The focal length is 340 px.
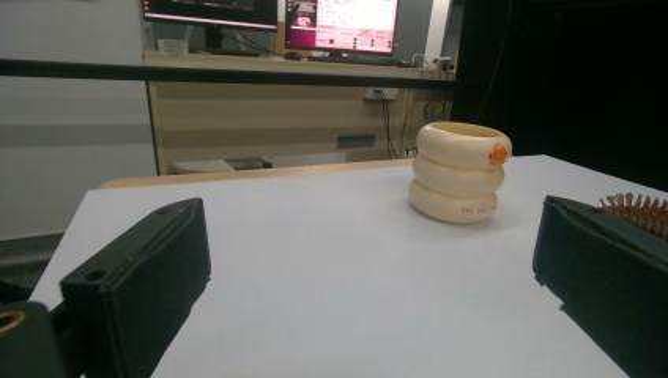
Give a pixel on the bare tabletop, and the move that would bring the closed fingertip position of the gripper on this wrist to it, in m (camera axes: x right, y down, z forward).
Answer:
(355, 276), offset (0.007, 0.064, 0.166)

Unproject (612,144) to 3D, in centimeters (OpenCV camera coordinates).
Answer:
(101.4, -16.5, 123.9)

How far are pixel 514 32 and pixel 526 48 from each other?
0.099 meters

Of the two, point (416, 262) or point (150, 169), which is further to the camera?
point (150, 169)

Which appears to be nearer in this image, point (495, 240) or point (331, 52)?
point (495, 240)

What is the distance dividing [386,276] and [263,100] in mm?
1317

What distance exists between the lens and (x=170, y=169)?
142.2cm

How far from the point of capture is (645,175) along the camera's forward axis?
1.142m

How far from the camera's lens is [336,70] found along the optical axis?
1.520m

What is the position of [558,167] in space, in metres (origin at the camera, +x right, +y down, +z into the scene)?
(0.419, -0.040, 0.635)

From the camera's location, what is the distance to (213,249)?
0.987 ft

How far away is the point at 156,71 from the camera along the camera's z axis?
100.3 cm

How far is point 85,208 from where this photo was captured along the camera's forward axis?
1.157 feet

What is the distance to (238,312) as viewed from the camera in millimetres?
231

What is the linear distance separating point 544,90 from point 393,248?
1.520m

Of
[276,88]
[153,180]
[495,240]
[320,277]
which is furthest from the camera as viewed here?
[276,88]

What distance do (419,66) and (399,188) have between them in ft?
5.021

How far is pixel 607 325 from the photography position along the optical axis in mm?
68
